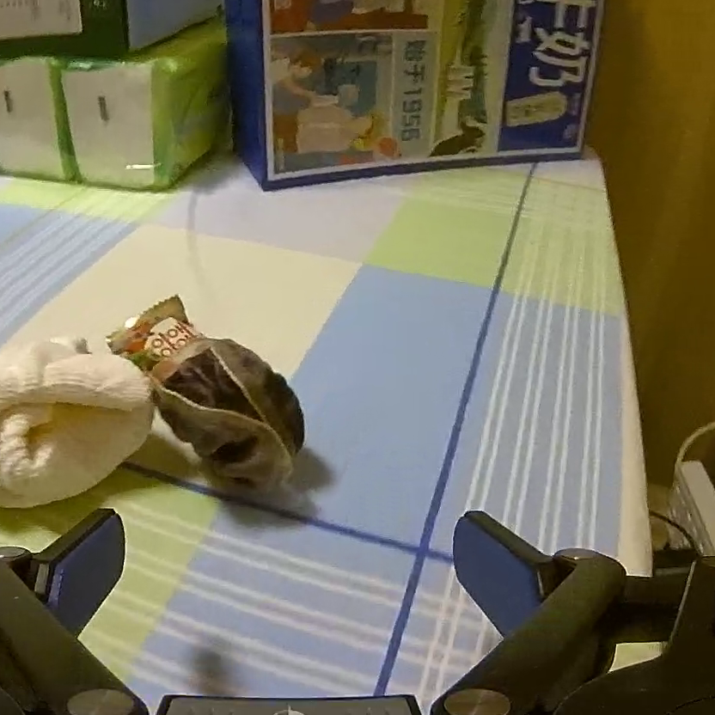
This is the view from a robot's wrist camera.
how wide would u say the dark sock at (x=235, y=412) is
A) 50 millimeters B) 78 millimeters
A)
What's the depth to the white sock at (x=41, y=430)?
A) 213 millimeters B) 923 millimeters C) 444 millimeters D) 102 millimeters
A)
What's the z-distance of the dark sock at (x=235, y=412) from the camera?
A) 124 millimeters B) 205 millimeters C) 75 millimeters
B)
